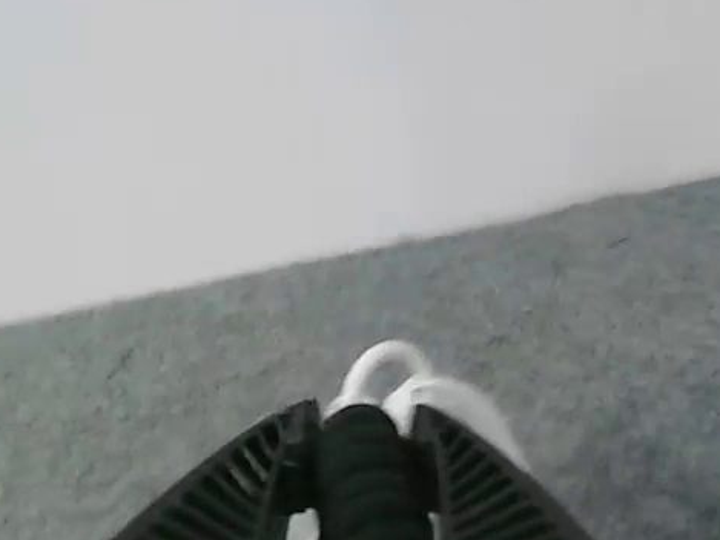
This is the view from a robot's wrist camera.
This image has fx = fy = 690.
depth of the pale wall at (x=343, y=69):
40.3 cm.
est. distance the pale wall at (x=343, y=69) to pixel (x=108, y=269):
22.0 cm.
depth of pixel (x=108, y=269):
49.1 cm.
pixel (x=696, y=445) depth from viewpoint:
30.4 cm.
